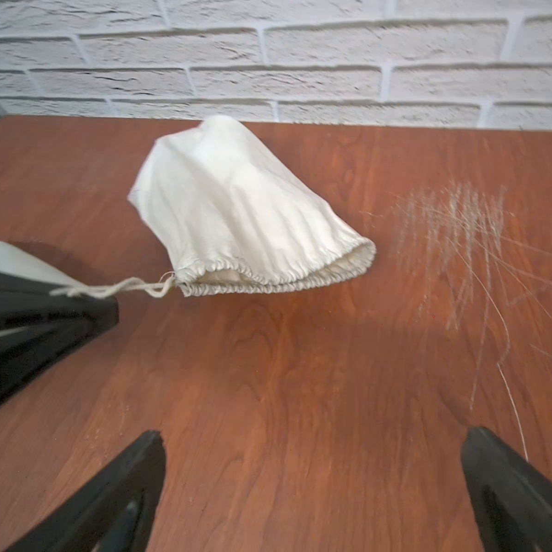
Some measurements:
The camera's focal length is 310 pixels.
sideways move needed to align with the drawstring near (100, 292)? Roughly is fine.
left: 13 centimeters
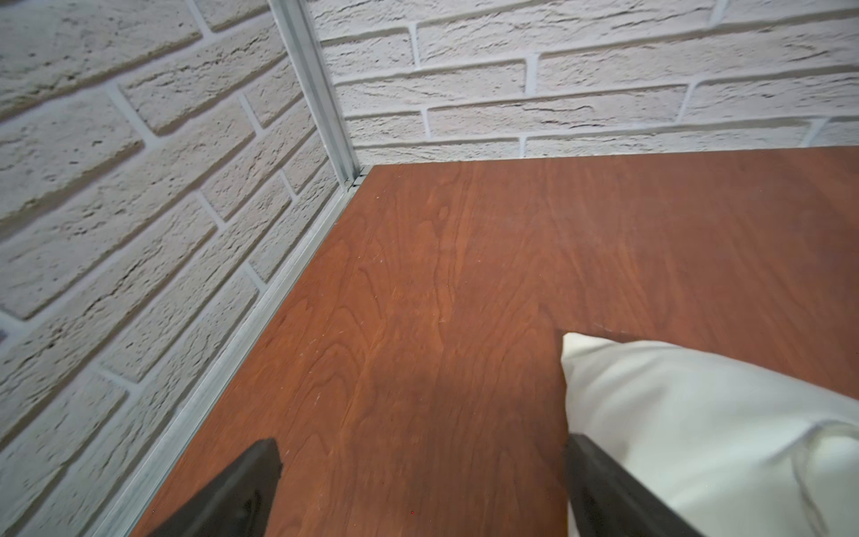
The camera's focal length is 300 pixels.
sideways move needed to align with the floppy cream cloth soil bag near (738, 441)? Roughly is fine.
right: 13 centimeters
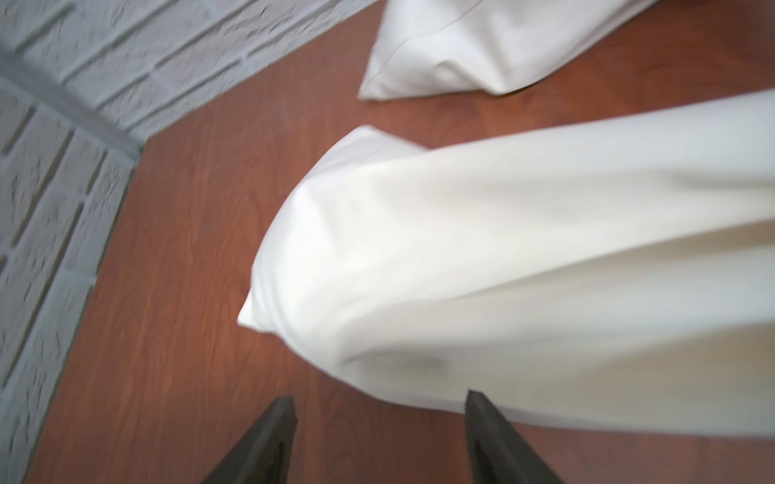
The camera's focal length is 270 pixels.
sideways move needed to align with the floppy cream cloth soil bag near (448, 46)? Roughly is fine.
right: 5 centimeters
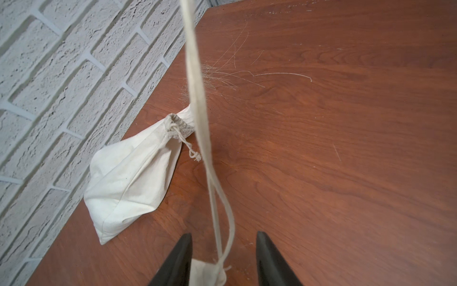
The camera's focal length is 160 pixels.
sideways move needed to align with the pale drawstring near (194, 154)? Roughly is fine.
left: 6 centimeters
